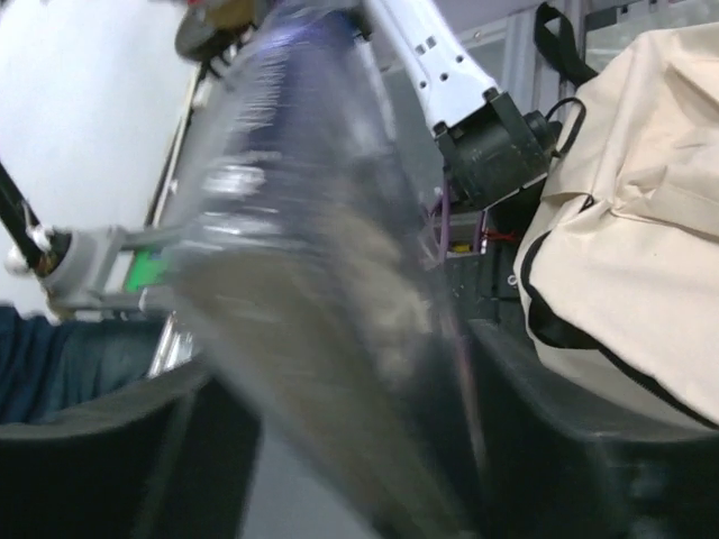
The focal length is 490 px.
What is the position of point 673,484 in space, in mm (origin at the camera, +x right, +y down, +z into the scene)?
(32, 22, 47)

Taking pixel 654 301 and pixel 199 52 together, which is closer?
pixel 654 301

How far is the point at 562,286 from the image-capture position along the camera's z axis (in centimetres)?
30.5

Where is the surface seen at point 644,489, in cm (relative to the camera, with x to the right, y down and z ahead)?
(3.0, 2.3, 4.9)

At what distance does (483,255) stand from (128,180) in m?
2.39

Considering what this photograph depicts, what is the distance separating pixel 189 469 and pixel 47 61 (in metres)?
2.66

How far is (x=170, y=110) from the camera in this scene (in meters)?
2.67

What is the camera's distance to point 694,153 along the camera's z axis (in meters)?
0.37

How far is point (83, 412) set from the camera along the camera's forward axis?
8.2cm

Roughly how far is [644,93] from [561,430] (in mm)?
455

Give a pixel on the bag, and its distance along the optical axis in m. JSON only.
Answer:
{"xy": [713, 247], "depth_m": 0.344}

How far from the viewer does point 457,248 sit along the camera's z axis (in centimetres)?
51.7

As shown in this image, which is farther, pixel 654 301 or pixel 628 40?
pixel 628 40

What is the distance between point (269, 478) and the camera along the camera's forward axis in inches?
20.90

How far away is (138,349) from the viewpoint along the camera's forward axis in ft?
2.77

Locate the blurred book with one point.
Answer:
(319, 280)

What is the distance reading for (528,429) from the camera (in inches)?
3.38

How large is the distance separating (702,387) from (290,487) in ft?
1.32

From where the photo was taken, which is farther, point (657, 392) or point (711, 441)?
point (657, 392)
